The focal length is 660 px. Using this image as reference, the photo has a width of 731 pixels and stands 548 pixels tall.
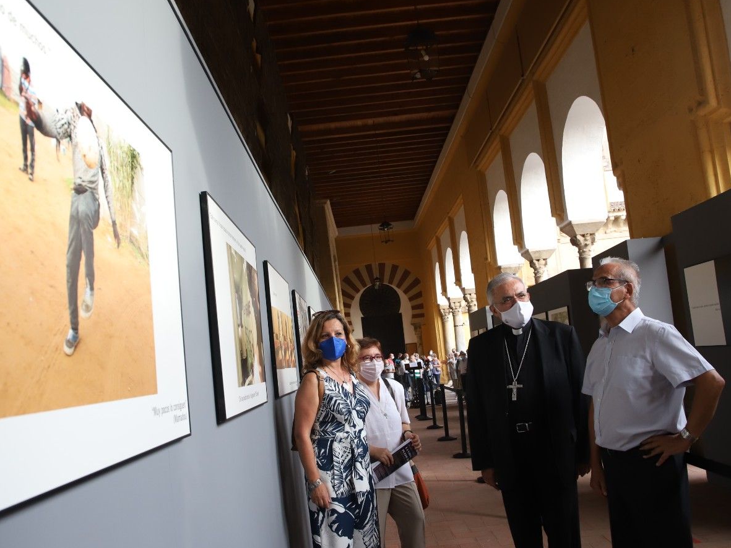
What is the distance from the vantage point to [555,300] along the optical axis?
7298 millimetres

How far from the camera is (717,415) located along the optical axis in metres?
5.18

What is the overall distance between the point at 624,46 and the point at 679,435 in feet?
16.5

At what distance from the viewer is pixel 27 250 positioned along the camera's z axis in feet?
2.75

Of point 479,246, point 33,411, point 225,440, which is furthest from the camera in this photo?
point 479,246

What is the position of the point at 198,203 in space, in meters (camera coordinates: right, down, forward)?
(-0.51, -0.22, 2.01)

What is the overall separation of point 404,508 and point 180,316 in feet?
8.34

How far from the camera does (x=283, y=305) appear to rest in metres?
4.07

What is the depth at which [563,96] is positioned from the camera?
847 cm

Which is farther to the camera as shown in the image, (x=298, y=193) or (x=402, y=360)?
(x=402, y=360)

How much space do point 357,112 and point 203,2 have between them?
9.69 metres

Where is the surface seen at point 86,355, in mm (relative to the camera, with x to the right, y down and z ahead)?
(-427, 125, 985)

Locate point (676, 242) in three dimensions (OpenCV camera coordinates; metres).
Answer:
(2.53, -0.26, 5.50)

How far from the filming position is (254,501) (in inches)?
93.1

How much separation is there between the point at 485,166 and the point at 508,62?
3097 mm

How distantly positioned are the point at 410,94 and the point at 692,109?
720 cm

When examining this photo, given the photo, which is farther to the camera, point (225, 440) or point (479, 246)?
point (479, 246)

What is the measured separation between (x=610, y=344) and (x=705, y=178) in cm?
333

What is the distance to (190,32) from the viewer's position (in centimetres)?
222

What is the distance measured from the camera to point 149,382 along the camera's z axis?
127 cm

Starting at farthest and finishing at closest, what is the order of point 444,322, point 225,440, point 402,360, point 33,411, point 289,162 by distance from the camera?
point 444,322
point 402,360
point 289,162
point 225,440
point 33,411

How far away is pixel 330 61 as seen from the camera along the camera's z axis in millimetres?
10299

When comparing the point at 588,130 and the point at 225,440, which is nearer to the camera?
the point at 225,440
